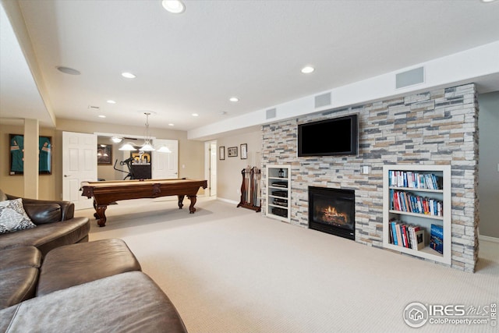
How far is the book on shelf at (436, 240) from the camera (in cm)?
281.2
